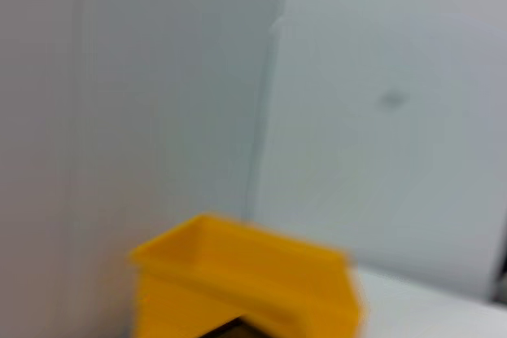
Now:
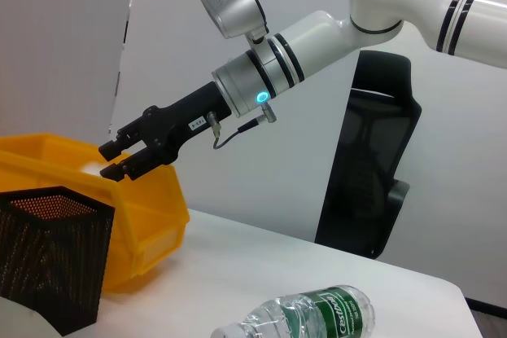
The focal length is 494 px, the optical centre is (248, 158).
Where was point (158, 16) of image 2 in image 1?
[297, 58]
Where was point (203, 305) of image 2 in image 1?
out of view
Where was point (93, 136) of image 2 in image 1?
[236, 190]
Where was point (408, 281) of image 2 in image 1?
out of view
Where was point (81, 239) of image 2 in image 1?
out of view
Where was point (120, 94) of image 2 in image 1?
[259, 142]
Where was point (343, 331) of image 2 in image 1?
out of view
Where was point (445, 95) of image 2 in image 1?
out of view
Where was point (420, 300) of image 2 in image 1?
out of view
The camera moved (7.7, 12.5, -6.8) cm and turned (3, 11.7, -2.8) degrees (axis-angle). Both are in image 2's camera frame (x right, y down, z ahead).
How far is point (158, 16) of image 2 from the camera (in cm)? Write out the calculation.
Match in image 1: (297, 58)
Lens distortion: small
Without the rotation = (297, 58) rotated by (-3, -11.7, 2.8) degrees = (200, 85)
Disparity in y = 85 − 16 = 69 px
Pixels from centre = 85 − 158 = -73 px
Depth = (focal length × move down − pixels from centre × move ahead) / disparity = (494 × 12.5 − (-73) × (-6.8)) / 69 = (6175 − 496.4) / 69 = 5678.6 / 69 = 82.3 cm
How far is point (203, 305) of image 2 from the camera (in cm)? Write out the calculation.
Match in image 1: out of view, so can't triangulate
Estimated depth ≈ 52.3 cm
